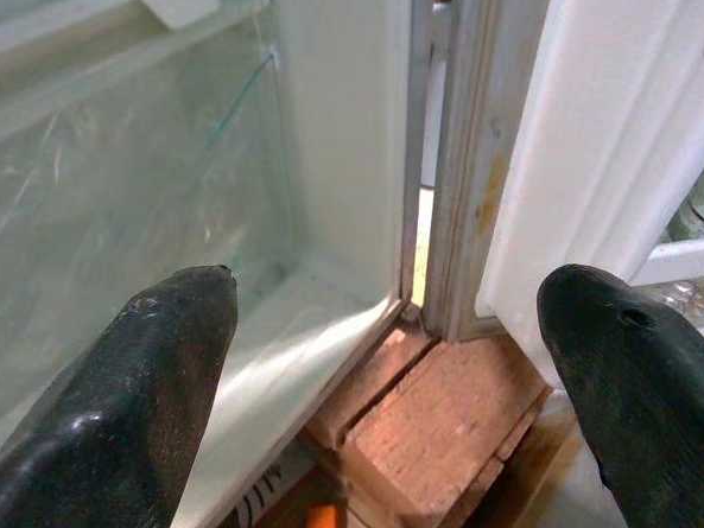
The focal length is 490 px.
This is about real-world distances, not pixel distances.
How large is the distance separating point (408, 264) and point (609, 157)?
0.591 ft

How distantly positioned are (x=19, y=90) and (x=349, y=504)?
474mm

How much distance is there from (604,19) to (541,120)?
0.180 feet

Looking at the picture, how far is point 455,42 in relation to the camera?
8.80 inches

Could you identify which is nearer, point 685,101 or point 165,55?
point 685,101

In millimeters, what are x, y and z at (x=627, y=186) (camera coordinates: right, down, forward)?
(116, -32, 199)

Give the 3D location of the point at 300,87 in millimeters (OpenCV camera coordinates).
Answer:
(-31, -108, 295)

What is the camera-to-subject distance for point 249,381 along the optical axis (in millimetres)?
351

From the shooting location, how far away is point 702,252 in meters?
0.234

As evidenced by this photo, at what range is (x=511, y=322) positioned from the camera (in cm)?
33.1

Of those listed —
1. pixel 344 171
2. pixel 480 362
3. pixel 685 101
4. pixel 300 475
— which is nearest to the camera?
pixel 685 101

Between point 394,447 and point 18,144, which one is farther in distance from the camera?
point 394,447

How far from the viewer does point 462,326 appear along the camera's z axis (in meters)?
0.383

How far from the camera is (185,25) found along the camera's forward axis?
0.222 meters

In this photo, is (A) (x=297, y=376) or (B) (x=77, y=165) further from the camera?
(A) (x=297, y=376)

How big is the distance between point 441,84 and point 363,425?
26.5 cm

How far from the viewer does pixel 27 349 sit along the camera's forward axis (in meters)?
0.257

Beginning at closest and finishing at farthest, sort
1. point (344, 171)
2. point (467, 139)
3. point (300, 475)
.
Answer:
point (467, 139) → point (344, 171) → point (300, 475)

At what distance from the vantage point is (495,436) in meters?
0.379

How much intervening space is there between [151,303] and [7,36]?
16.4 cm

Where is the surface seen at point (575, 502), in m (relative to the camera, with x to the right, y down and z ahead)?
(0.241, 0.258, 0.514)

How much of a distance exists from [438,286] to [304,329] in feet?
0.357

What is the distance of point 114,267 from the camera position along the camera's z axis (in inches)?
10.85
